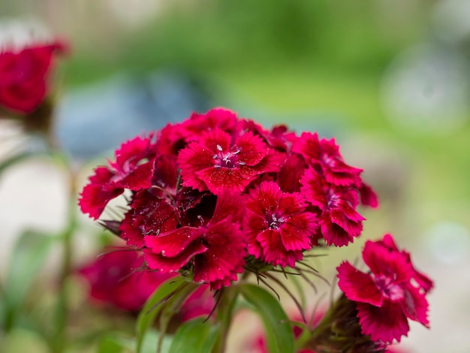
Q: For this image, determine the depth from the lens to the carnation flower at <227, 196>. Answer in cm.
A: Looks like 21.3 cm.
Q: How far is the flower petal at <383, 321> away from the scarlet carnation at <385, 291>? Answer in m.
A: roughly 0.008 m
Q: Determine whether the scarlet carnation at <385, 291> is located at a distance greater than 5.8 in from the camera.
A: yes
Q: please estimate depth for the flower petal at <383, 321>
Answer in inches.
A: That's 8.8 in.
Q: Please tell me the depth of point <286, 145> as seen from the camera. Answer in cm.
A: Estimated at 24.2 cm.
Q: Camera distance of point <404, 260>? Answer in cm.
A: About 23.7 cm.
